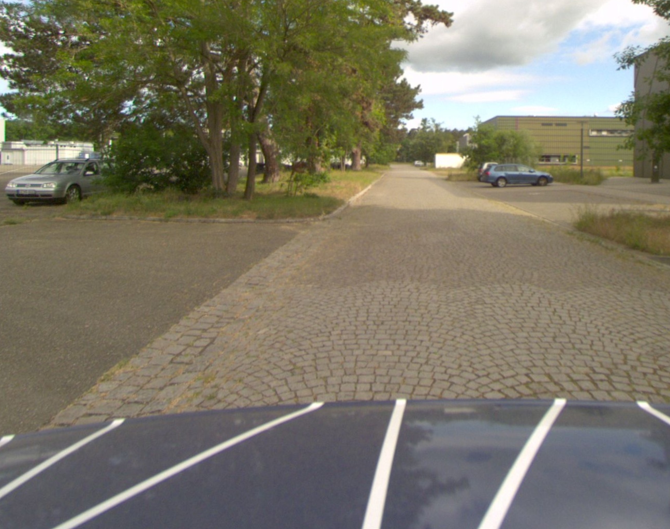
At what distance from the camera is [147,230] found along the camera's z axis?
11738 mm

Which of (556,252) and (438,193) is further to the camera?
(438,193)

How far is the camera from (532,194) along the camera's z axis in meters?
22.7

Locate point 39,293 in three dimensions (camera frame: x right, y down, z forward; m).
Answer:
(-3.52, 0.26, 6.51)

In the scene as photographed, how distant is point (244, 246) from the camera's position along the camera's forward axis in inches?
376

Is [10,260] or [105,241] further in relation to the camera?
[105,241]

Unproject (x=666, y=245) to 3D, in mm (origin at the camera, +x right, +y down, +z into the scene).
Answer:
(5657, -270, 7433)

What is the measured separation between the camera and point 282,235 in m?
11.1

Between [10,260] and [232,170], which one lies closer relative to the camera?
[10,260]

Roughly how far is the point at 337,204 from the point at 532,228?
650 centimetres

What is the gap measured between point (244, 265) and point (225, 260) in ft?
1.78

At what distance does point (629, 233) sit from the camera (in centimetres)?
890

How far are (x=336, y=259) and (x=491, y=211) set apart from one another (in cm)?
872

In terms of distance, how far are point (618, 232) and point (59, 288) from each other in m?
9.50

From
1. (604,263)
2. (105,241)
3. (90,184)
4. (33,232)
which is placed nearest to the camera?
(604,263)

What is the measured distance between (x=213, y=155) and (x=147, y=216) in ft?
9.48

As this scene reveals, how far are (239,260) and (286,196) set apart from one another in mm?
8771

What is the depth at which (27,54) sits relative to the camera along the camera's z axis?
17.6m

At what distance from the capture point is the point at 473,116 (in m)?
38.4

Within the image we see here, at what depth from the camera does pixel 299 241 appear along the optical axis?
34.1 ft

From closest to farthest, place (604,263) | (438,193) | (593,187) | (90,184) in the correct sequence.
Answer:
(604,263), (90,184), (438,193), (593,187)

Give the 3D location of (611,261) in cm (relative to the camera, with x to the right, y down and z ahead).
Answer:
(471, -2, 758)

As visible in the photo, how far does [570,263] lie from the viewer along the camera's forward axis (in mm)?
7404
